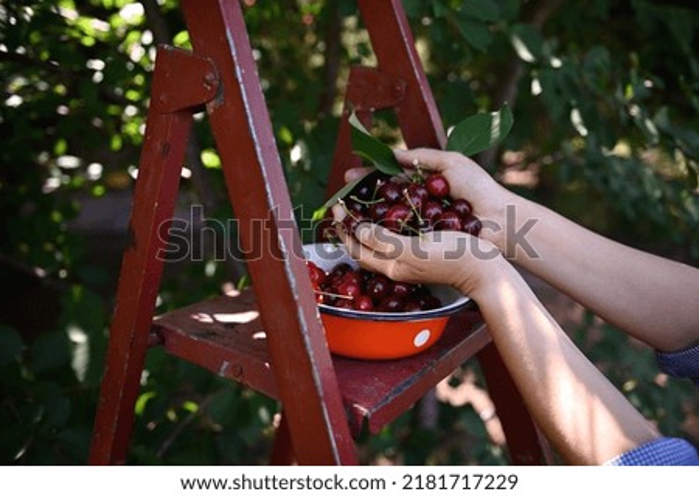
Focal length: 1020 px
Q1. How far do you reckon the orange bowl at x=381, y=323 is from the ladder step at x=359, y=379?
(A) 3.5 cm
(B) 1.9 cm
(C) 1.1 cm
(D) 6.2 cm
A1. D

Q2. How long is the ladder step at x=359, y=379, as best you can tell?
(A) 21.8 cm
(B) 13.9 cm
(C) 34.2 cm
(D) 53.5 cm
A2. C

